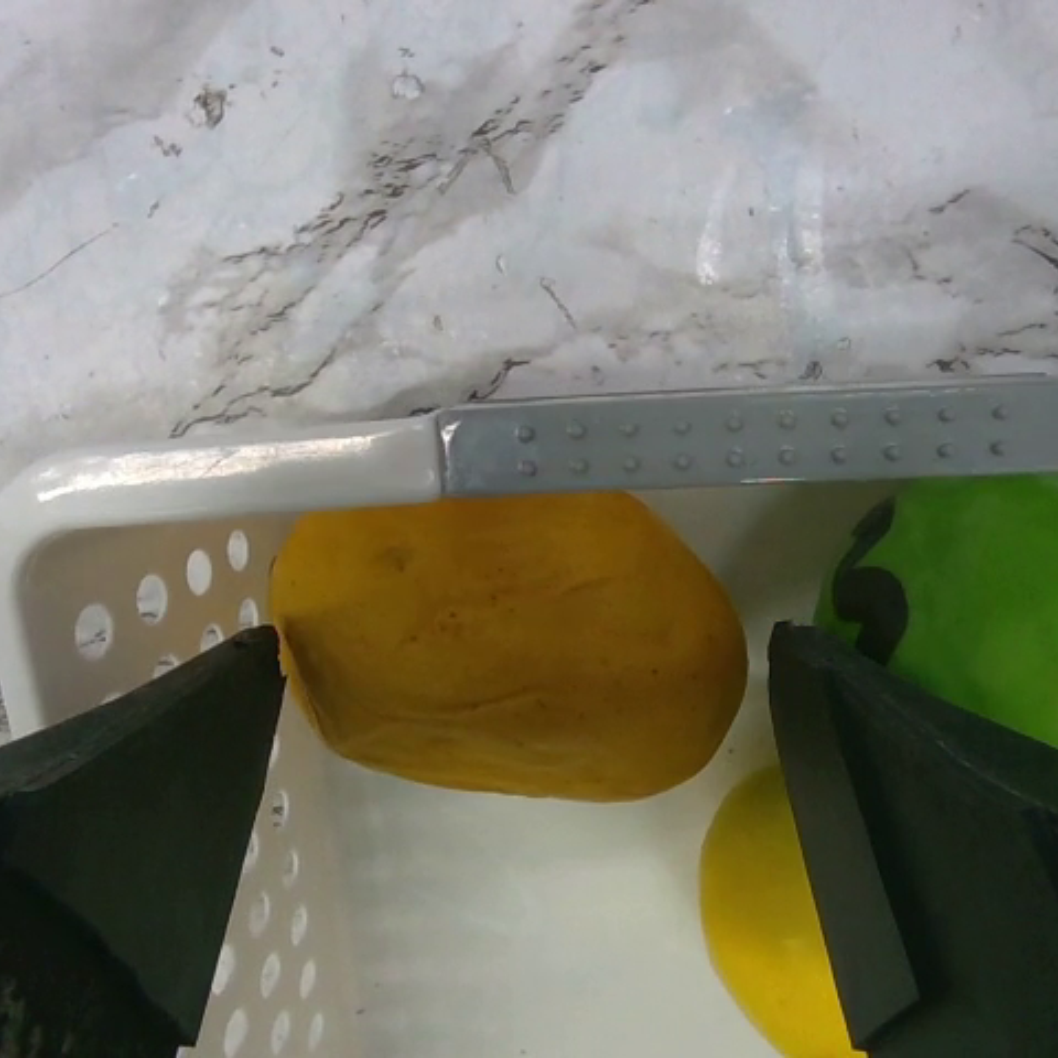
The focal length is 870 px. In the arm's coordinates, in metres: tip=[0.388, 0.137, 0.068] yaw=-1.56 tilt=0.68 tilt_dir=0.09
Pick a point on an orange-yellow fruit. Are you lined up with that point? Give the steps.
Orange-yellow fruit: at (523, 644)
Where the gripper would land if lowered straight down: (528, 648)
Gap right in the image ≈ 0.001 m
Gap up in the image ≈ 0.005 m
Image right, in the arm's axes = (cos(yaw), sin(yaw)) = (cos(-1.56), sin(-1.56)) = (0.011, -1.000)
Image up, in the arm's axes = (-sin(yaw), cos(yaw)) = (1.000, 0.011)
Move = gap right × image right + gap up × image up = 0.001 × (0.011, -1.000) + 0.005 × (1.000, 0.011) = (0.005, -0.001) m
Target = tip + move = (0.388, 0.137) + (0.005, -0.001) = (0.393, 0.136) m
Distance to move = √(0.005² + (-0.001)²) = 0.005 m
Lined up (within 0.02 m)? 0.005 < 0.02, so yes
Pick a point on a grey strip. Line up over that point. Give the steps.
Grey strip: at (1012, 424)
Where the gripper would land if lowered straight down: (528, 648)
Gap right in the image ≈ 0.063 m
Gap up in the image ≈ 0.040 m
Image right, in the arm's axes = (cos(yaw), sin(yaw)) = (cos(-1.56), sin(-1.56)) = (0.011, -1.000)
Image up, in the arm's axes = (-sin(yaw), cos(yaw)) = (1.000, 0.011)
Move = gap right × image right + gap up × image up = 0.063 × (0.011, -1.000) + 0.040 × (1.000, 0.011) = (0.041, -0.063) m
Target = tip + move = (0.388, 0.137) + (0.041, -0.063) = (0.429, 0.074) m
Distance to move = √(0.041² + (-0.063)²) = 0.075 m
Lined up to begin with (within 0.02 m)? 0.075 ≥ 0.02, so no
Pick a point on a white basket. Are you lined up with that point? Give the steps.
White basket: at (415, 920)
Where the gripper would land if lowered straight down: (528, 648)
Gap right in the image ≈ -0.037 m
Gap up in the image ≈ -0.090 m
Image right, in the arm's axes = (cos(yaw), sin(yaw)) = (cos(-1.56), sin(-1.56)) = (0.011, -1.000)
Image up, in the arm's axes = (-sin(yaw), cos(yaw)) = (1.000, 0.011)
Move = gap right × image right + gap up × image up = -0.037 × (0.011, -1.000) + (-0.090) × (1.000, 0.011) = (-0.090, 0.036) m
Target = tip + move = (0.388, 0.137) + (-0.090, 0.036) = (0.298, 0.173) m
Distance to move = √((-0.090)² + 0.036²) = 0.097 m
Lined up (within 0.02 m)? 0.097 ≥ 0.02, so no
